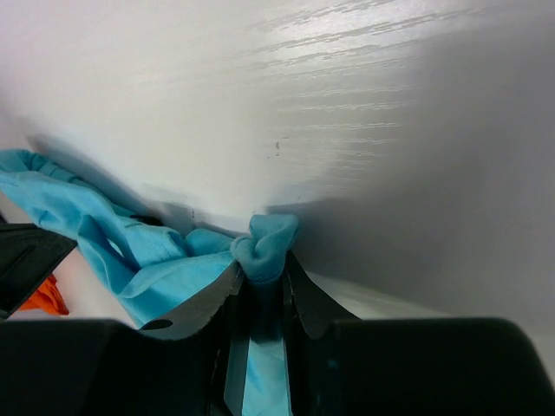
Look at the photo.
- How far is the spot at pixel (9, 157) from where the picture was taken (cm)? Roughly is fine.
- About 23 centimeters from the camera.
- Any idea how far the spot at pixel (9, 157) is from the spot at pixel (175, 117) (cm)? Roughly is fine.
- I get 17 centimeters.
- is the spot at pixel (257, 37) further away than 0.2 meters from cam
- No.
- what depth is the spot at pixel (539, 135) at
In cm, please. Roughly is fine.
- It's about 8 centimeters away.
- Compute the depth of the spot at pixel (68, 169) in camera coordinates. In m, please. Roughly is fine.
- 0.25 meters.
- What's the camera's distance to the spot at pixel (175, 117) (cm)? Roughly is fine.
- Depth: 15 centimeters.
